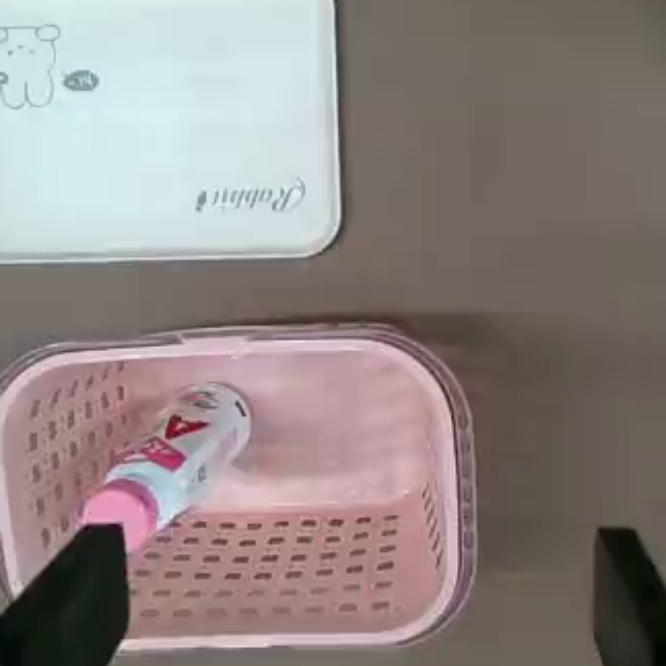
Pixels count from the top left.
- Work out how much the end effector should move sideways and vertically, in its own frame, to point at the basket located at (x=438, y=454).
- 2.2 cm right / 10.4 cm down
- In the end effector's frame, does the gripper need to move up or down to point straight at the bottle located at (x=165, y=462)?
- down
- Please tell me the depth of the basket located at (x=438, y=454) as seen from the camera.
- 50.6 cm
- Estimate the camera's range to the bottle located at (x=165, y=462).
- 49.5 cm
